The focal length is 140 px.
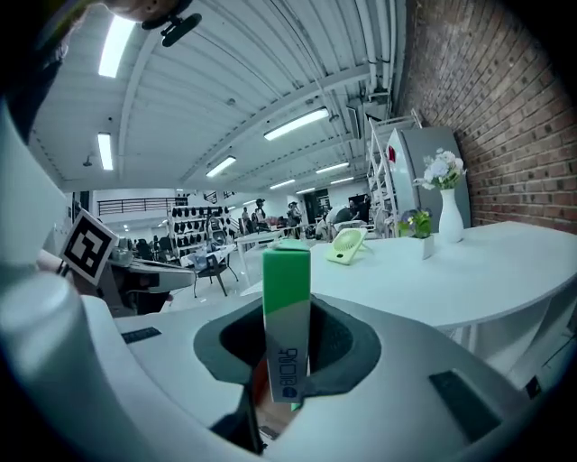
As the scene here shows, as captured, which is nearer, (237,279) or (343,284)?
(343,284)

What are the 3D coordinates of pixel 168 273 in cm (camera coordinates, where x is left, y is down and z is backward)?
(16.4, 6.3, -14.2)

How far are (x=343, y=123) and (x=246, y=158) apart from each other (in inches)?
105.53

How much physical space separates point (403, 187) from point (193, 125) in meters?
3.252

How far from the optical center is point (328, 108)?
6.698ft

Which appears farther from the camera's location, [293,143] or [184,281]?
[293,143]

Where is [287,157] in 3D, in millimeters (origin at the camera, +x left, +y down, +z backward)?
(86, -2105, -3867)

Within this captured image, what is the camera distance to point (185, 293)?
6.213 ft

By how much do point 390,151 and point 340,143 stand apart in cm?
259.4

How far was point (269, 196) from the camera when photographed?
494.5cm

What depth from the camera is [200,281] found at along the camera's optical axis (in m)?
2.355

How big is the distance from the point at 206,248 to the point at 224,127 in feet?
7.465

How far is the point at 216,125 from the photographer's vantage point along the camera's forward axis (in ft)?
6.685

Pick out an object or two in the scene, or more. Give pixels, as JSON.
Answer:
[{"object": "box", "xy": [288, 318]}]

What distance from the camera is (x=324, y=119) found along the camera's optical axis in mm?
2390

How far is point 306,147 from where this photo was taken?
354.9 cm

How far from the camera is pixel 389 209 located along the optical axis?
6.074ft

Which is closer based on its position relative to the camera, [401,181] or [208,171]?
[401,181]
